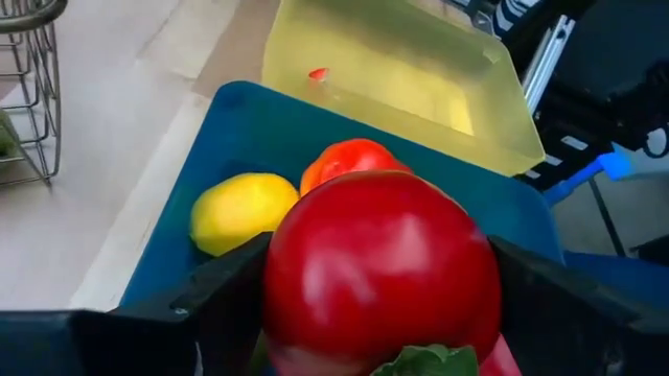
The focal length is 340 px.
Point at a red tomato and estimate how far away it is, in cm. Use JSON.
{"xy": [382, 282], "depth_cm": 7.4}
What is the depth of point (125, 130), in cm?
22.8
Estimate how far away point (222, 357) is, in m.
0.068
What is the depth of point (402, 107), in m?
0.357
